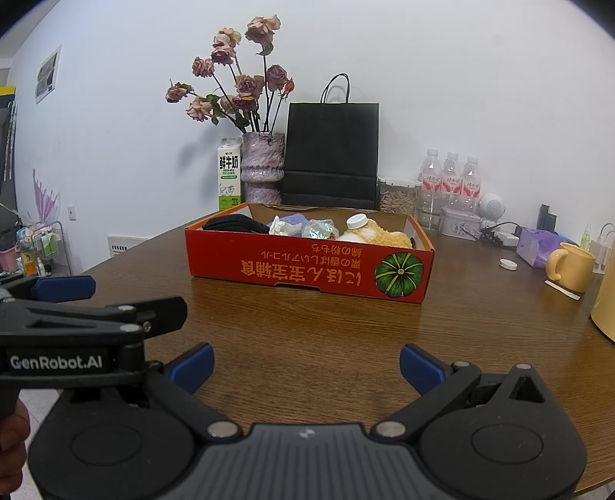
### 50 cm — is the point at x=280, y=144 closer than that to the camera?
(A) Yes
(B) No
(B)

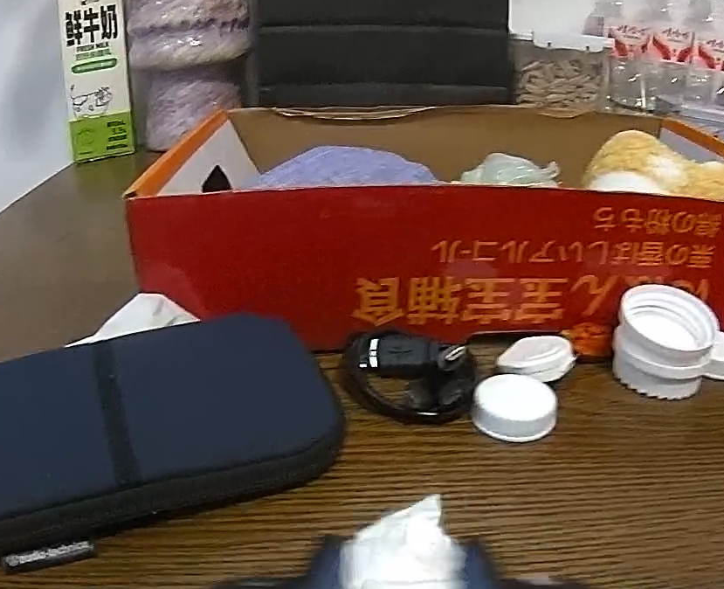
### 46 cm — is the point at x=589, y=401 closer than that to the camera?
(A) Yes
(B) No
(A)

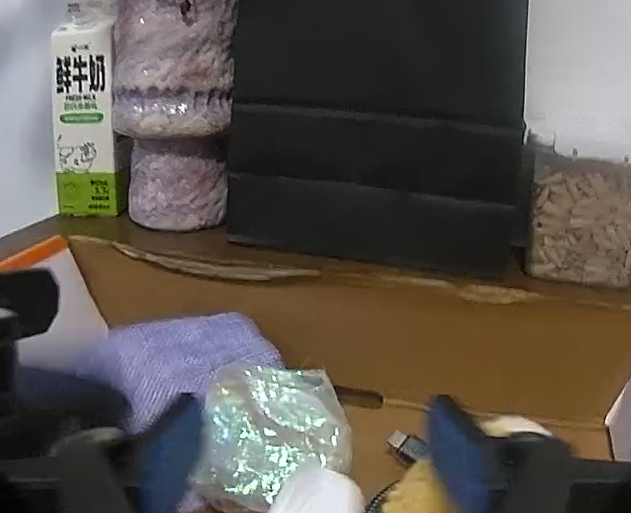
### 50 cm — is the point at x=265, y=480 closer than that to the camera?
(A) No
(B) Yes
(B)

